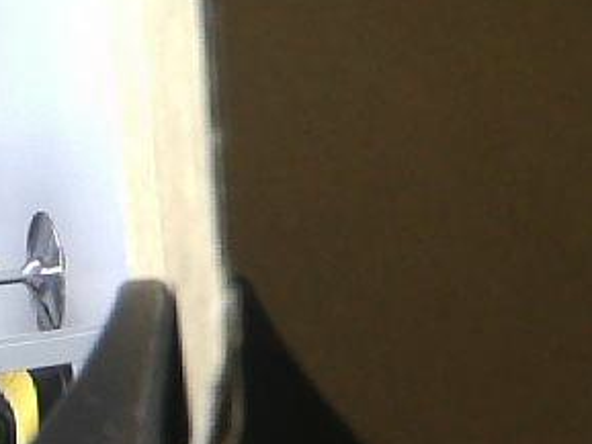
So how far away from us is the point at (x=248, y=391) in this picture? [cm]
Maybe 9.2 centimetres.

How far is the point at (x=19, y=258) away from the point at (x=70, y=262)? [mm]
Roughly 563 millimetres.

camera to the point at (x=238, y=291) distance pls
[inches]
Maybe 4.4 inches.

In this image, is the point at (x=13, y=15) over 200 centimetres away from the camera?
Yes

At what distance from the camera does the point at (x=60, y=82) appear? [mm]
The point at (x=60, y=82) sits about 3935 millimetres away.

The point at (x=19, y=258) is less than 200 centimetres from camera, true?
No

